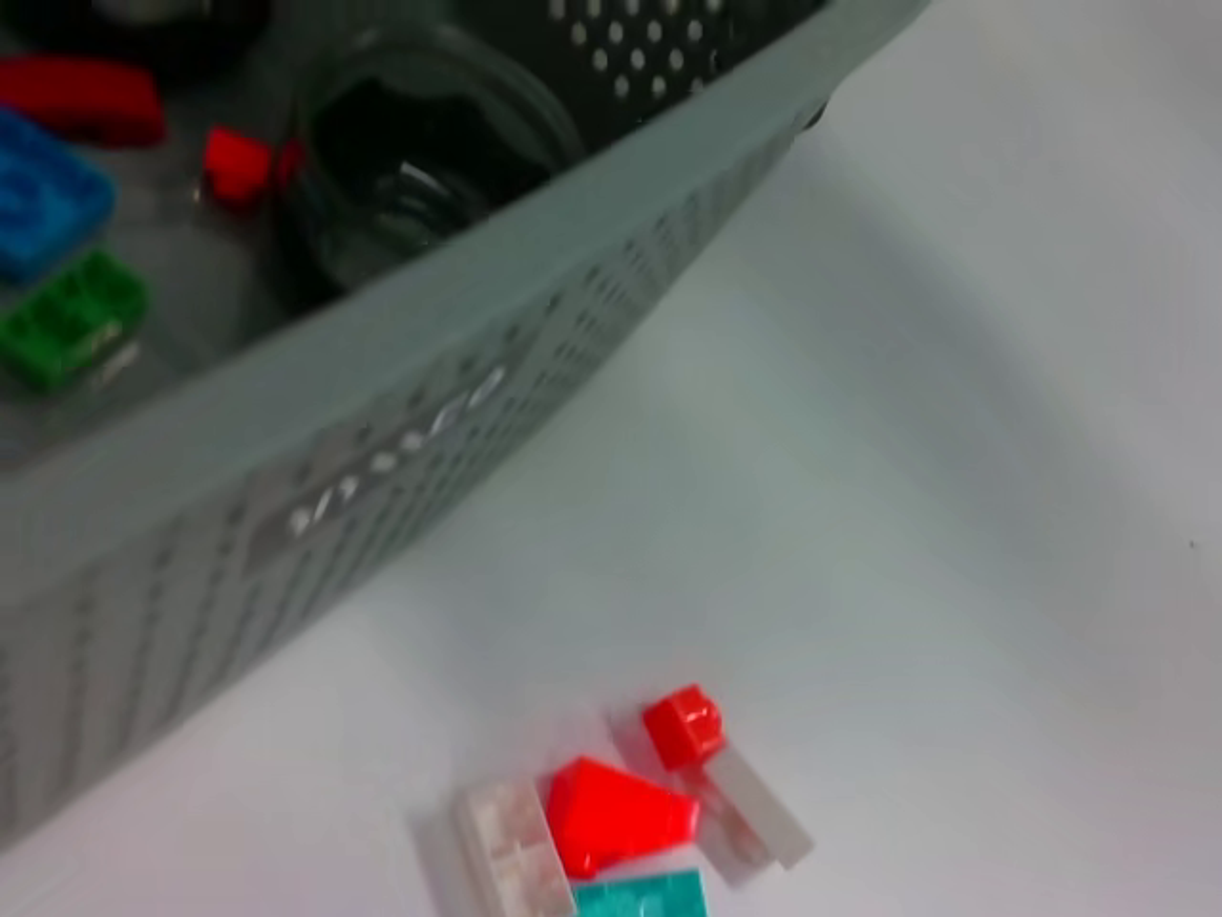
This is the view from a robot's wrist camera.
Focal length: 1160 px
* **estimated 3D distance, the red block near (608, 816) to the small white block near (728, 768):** 3.4 cm
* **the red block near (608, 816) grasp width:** 2.8 cm
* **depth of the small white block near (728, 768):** 27.7 cm
